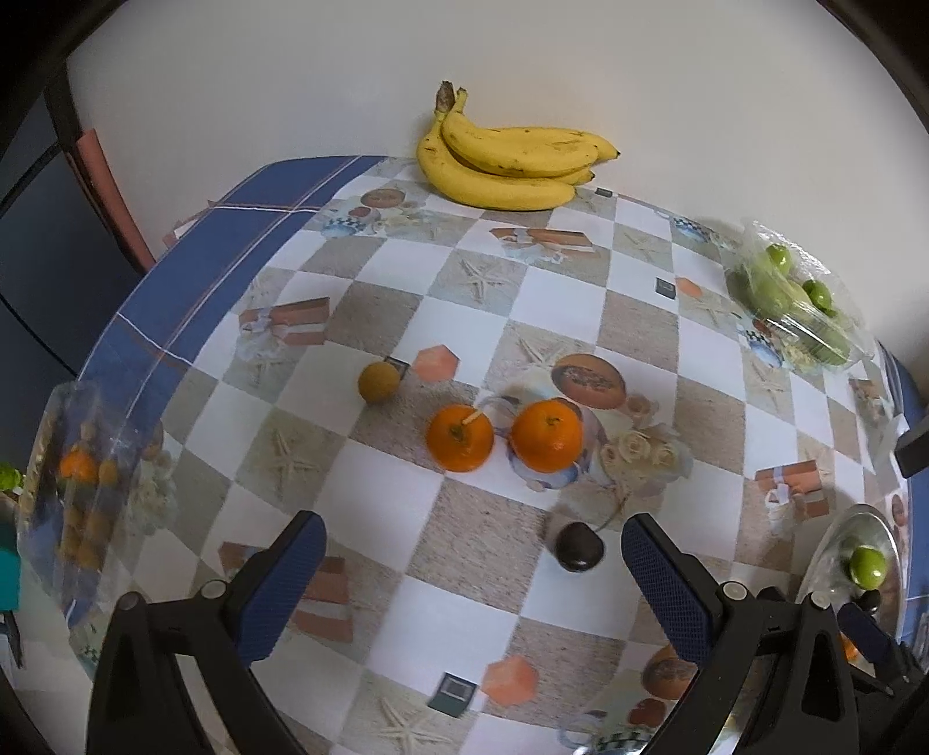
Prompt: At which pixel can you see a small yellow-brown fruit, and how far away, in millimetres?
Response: column 379, row 382, 210 mm

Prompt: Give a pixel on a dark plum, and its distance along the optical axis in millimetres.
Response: column 576, row 546, 167 mm

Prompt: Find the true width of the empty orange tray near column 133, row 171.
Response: This image doesn't seem to have an empty orange tray in it.

